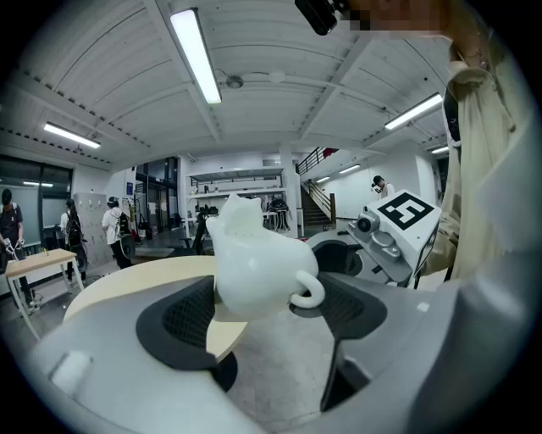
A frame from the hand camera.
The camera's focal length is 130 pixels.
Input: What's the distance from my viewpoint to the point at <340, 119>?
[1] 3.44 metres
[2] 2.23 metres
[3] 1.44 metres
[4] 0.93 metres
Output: 2
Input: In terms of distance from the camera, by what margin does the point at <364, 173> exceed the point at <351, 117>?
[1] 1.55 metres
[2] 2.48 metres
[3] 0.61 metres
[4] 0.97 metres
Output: 2
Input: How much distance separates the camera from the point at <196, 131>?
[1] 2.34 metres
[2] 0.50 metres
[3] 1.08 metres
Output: 1
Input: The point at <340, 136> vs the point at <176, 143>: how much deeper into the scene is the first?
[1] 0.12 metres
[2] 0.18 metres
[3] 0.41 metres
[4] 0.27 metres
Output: 3
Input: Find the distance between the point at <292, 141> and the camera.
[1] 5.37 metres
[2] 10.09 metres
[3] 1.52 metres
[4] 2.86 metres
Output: 4
